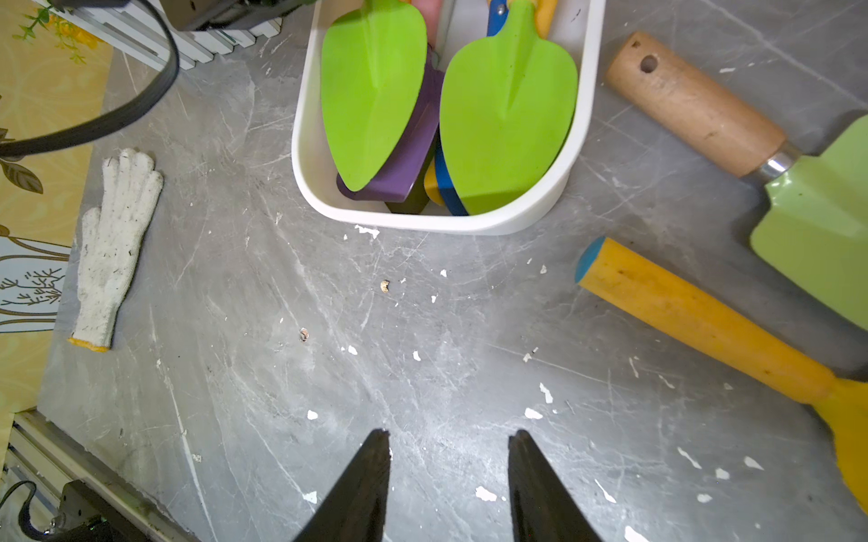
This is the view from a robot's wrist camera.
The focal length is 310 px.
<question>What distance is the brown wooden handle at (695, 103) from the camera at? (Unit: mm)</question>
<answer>137 mm</answer>
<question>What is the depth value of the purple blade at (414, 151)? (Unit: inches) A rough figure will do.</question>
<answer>7 in</answer>
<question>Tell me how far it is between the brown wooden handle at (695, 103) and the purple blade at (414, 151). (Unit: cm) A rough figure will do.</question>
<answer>14 cm</answer>
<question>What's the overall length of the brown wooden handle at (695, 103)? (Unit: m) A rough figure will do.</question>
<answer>0.09 m</answer>
